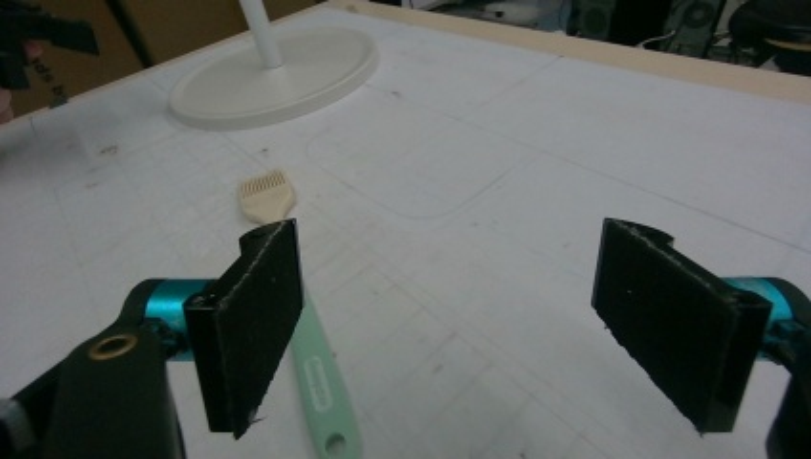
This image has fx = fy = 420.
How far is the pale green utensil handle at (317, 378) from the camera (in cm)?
16.0
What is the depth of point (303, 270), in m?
0.21
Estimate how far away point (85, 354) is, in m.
0.06
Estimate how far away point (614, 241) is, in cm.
9.6
